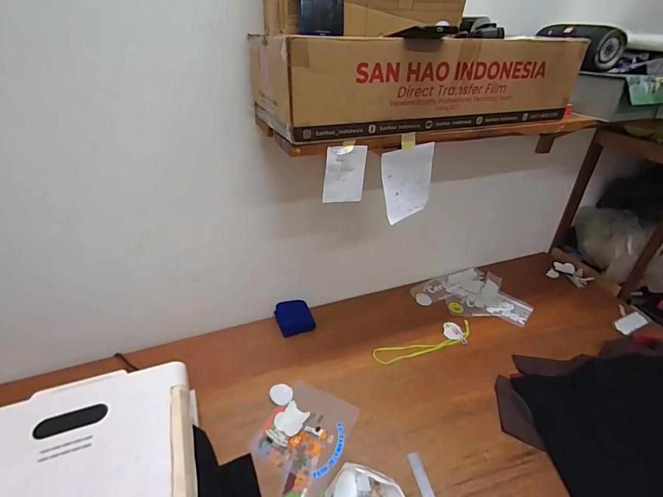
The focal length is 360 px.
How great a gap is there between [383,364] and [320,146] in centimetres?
68.9

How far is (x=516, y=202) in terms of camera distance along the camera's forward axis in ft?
4.73

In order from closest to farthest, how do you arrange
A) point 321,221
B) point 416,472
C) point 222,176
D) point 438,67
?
point 438,67 → point 416,472 → point 222,176 → point 321,221

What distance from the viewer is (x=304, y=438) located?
33.46 inches

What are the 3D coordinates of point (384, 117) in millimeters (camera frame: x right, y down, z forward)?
(93, -232, 630)

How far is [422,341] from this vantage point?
1116 mm

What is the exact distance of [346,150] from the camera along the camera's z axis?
636 millimetres

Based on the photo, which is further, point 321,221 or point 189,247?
point 321,221

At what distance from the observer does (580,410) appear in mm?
903

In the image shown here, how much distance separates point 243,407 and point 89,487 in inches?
14.16

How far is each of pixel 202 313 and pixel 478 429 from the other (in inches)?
33.11

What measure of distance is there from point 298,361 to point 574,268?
1.20 metres

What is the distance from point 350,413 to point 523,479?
405 millimetres

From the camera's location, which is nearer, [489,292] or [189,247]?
[189,247]

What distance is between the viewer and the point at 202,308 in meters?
1.11

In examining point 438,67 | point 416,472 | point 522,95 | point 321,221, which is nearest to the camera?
point 438,67

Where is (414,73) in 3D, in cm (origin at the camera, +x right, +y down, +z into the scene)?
(14.3, -30.1, 61.1)

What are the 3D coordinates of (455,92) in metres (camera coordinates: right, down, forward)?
(0.229, -0.289, 0.658)

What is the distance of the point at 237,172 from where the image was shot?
1.03 metres

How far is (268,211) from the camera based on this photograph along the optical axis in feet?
3.63

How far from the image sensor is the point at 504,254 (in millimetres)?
1501

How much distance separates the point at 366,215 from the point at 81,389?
859 mm

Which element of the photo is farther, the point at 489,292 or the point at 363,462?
the point at 489,292
